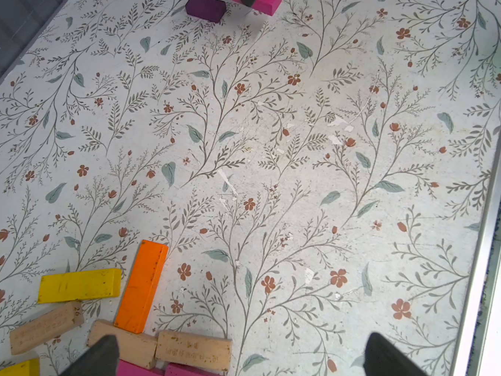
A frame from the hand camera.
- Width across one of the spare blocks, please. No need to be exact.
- I'd put it at 32 millimeters.
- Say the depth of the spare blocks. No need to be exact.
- It's 272 millimeters away.
